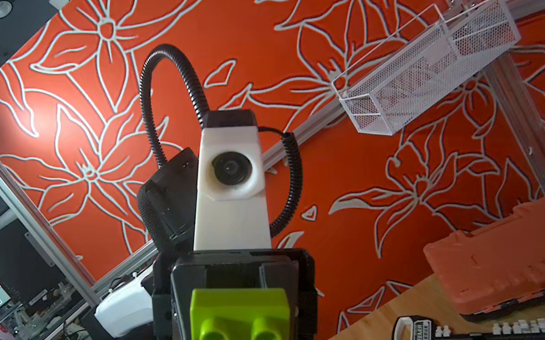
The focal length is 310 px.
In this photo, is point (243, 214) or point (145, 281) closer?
point (243, 214)

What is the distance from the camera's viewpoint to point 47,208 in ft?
2.10

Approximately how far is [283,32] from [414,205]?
482 millimetres

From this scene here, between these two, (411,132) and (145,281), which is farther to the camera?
(411,132)

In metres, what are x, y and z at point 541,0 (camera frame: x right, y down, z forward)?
(0.428, -0.254, 0.615)

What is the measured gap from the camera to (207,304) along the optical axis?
3.58 inches

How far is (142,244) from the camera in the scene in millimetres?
692

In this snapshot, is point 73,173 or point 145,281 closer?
point 145,281

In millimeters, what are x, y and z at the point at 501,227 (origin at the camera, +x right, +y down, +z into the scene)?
(442, 111, 697)

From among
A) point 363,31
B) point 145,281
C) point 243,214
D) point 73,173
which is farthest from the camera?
point 363,31

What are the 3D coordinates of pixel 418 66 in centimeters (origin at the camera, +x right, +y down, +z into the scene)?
(23.7, -16.0, 58.9)

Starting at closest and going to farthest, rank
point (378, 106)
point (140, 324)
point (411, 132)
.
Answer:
point (140, 324) < point (378, 106) < point (411, 132)

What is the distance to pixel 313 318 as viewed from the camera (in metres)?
0.20

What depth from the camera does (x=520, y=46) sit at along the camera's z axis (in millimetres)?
722

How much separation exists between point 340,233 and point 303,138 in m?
0.24

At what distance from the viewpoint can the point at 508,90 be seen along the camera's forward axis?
77.6cm

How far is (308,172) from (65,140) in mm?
563

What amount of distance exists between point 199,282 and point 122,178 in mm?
601

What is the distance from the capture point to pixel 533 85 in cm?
74.9

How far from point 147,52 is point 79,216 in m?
0.39

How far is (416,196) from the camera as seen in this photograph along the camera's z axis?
80.1 centimetres

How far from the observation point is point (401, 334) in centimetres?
64.9

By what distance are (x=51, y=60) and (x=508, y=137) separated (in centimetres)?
103.5
